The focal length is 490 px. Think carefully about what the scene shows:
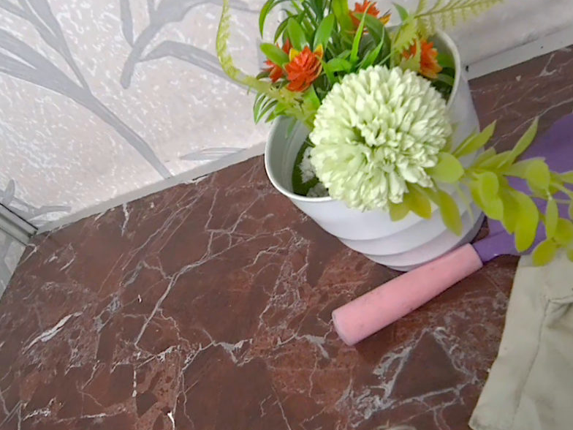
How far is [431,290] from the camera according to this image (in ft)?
1.115

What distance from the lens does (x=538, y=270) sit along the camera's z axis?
1.024 ft

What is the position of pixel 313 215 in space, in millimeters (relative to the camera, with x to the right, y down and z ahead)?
(15, 1, 317)

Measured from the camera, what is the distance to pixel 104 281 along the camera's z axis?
61.4 centimetres

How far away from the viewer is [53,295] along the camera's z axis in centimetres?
67.6

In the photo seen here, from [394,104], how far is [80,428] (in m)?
0.447

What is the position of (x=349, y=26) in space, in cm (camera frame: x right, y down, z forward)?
(3.5, -10.3, 30.3)

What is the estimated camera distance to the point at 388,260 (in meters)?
0.357

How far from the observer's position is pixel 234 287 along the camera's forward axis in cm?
46.8

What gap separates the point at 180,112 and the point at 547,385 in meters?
0.469

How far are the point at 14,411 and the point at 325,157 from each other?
0.548m

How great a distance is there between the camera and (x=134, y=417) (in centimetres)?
45.0

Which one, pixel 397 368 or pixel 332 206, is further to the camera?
pixel 397 368

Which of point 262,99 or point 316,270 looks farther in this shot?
point 316,270

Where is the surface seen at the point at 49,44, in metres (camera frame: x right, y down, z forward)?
(-0.280, -0.186, 0.555)

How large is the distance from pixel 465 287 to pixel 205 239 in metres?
0.286

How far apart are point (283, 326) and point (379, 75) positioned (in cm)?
23.3

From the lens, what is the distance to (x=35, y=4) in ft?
1.682

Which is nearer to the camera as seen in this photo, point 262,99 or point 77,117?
point 262,99

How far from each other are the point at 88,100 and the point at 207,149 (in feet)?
0.531

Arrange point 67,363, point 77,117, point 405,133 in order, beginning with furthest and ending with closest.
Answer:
point 77,117, point 67,363, point 405,133

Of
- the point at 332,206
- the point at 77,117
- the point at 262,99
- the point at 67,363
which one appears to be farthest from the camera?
the point at 77,117

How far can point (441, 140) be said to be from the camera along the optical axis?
23.5cm
